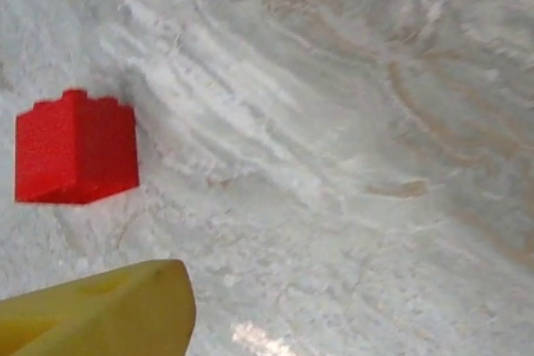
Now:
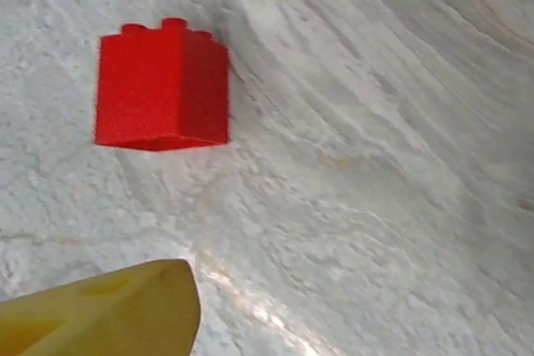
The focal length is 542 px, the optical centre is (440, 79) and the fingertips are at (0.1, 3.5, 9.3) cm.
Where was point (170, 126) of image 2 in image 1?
[71, 175]
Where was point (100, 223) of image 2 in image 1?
[46, 276]
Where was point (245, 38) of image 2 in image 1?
[145, 96]
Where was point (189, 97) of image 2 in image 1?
[90, 150]
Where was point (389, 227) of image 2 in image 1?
[267, 231]
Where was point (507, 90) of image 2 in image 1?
[348, 95]
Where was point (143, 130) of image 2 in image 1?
[51, 183]
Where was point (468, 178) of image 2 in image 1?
[325, 176]
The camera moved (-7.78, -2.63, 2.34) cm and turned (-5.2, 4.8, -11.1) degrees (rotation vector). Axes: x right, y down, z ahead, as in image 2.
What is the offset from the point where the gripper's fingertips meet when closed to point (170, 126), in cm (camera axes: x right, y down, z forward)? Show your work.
Match in image 1: (71, 175)
Lens distortion: small
Corrected for the turn = (71, 175) rotated by (5.2, -4.8, 11.1) degrees = (-5, 49)
Shift in x = -5 - 170 = -175 px
Pixels from centre = -5 - 440 = -445 px
Depth = (focal length * move right - pixels from centre * move ahead) / shift = (542 * (-7.78) - (-445) * 2.34) / (-175) = (-4216.76 - (-1041.3)) / (-175) = -3175.46 / (-175) = 18.1 cm
Right of the camera = (x - centre x) * depth / focal length = (170 - 440) * 18.1 / 542 = -9.0 cm
Down from the camera = (y - centre y) * depth / focal length = (126 - 79) * 18.1 / 542 = 1.6 cm
From the fingertips = (right, down, depth) - fingertips = (-9.0, 1.6, 18.1) - (0.1, 3.5, 9.3) = (-9.1, -1.9, 8.8) cm
Between the fingers? no
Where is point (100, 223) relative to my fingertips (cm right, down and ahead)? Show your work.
Match in image 1: (46, 276)
Lens distortion: small
Corrected for the turn = (46, 276) rotated by (5.2, -4.8, 11.1) degrees = (-46, 147)
Shift in x = -46 - 100 = -146 px
Pixels from centre = -46 - 440 = -486 px
Depth = (focal length * move right - pixels from centre * move ahead) / shift = (542 * (-7.78) - (-486) * 2.34) / (-146) = (-4216.76 - (-1137.24)) / (-146) = -3079.52 / (-146) = 21.1 cm
Right of the camera ≈ -13.4 cm
Down from the camera ≈ 5.7 cm
From the fingertips = (right, down, depth) - fingertips = (-13.4, 5.7, 21.1) - (0.1, 3.5, 9.3) = (-13.5, 2.2, 11.8) cm
Between the fingers? no
